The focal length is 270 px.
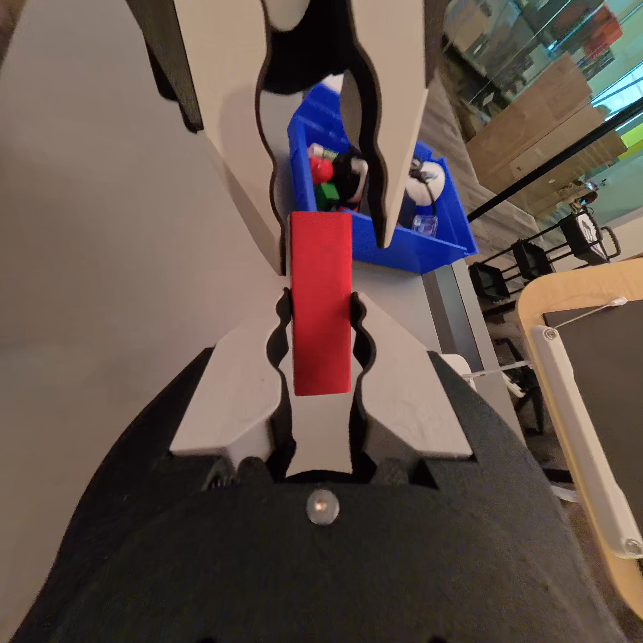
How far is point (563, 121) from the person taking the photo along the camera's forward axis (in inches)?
90.48

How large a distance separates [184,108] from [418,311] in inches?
17.86

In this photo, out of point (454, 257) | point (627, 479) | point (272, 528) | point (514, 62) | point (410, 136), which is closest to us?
point (272, 528)

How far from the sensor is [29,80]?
271 millimetres

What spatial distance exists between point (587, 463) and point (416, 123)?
13.22 inches

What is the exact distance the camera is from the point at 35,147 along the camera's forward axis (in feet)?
0.836

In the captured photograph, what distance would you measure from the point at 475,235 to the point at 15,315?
2887mm

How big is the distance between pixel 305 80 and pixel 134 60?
383mm

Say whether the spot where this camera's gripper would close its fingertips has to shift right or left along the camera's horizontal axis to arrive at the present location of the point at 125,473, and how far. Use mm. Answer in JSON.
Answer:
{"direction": "left", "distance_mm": 43}

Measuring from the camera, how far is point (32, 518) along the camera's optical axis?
18.1 cm

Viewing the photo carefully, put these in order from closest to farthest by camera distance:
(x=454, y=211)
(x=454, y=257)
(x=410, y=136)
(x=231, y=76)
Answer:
(x=231, y=76) → (x=410, y=136) → (x=454, y=257) → (x=454, y=211)

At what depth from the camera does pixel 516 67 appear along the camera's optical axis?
143.94 inches

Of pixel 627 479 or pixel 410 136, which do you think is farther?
pixel 627 479

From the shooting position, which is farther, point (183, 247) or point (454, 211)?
point (454, 211)

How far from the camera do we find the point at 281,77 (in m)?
0.127

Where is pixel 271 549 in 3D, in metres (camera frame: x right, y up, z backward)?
(-0.008, -0.037, -0.044)

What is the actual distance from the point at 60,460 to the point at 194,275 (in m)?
0.188

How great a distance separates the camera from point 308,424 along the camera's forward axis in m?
0.306

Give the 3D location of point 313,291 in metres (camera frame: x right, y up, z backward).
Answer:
(-0.004, 0.015, -0.131)

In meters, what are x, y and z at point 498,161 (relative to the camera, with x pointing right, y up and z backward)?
(1.803, 1.626, -2.743)

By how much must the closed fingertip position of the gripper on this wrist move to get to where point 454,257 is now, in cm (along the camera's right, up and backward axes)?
(22.5, 9.3, -30.5)

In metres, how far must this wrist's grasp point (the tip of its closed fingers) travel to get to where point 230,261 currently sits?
0.211

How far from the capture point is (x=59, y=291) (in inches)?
9.04

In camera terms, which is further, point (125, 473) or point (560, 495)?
point (560, 495)

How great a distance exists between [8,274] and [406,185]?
1.607 ft

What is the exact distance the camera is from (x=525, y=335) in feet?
1.036

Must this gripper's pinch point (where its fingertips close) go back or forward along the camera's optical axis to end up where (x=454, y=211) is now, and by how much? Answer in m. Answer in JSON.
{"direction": "forward", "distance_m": 0.337}
